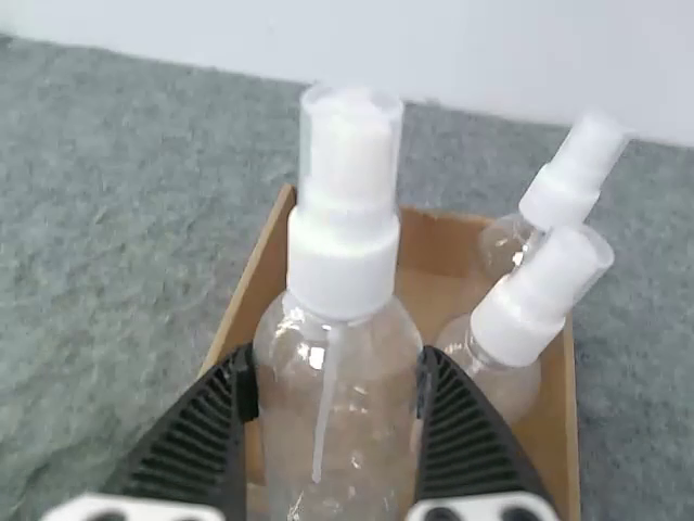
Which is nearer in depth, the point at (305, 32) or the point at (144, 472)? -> the point at (144, 472)
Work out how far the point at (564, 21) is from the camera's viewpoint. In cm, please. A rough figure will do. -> 35 cm
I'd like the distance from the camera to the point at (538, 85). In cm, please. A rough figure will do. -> 39 cm
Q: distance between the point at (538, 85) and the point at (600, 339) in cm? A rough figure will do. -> 21 cm
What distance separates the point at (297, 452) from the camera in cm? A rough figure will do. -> 13 cm
